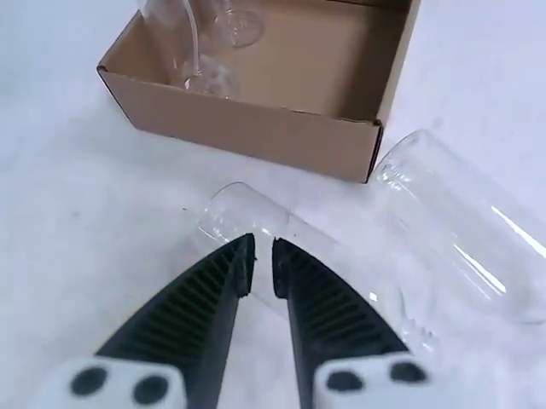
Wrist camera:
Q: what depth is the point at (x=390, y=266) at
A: 20.1 cm
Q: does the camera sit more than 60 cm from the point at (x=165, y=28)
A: no
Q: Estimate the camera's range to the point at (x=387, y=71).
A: 26.6 cm
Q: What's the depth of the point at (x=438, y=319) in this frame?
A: 18.7 cm
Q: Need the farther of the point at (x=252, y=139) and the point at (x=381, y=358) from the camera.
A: the point at (x=252, y=139)
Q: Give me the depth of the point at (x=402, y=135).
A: 24.4 cm
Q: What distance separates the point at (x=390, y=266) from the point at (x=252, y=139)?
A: 10.3 cm
